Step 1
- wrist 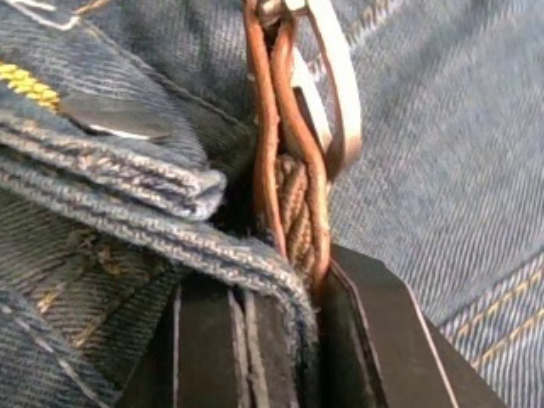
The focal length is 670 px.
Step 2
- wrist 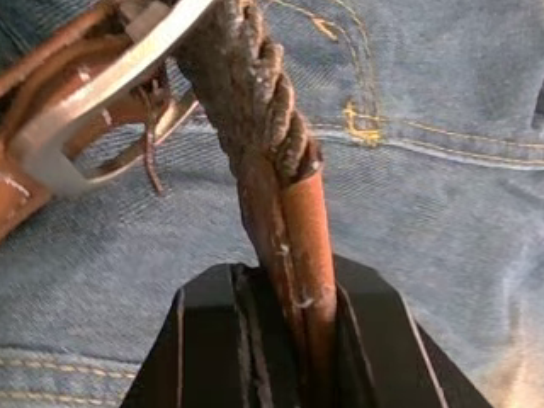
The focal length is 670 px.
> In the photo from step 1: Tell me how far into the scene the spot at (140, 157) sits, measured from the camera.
Approx. 0.08 m.
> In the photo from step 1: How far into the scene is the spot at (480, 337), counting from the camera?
Approx. 0.11 m.
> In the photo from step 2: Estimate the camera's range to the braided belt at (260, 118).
Approx. 0.07 m.
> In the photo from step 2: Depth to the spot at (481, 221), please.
Approx. 0.26 m.
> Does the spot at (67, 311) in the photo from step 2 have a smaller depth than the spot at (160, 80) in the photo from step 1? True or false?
False.
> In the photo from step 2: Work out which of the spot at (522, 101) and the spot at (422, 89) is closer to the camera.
The spot at (422, 89).
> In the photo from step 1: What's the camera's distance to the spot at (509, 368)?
Approx. 0.11 m.
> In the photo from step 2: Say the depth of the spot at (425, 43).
Approx. 0.24 m.
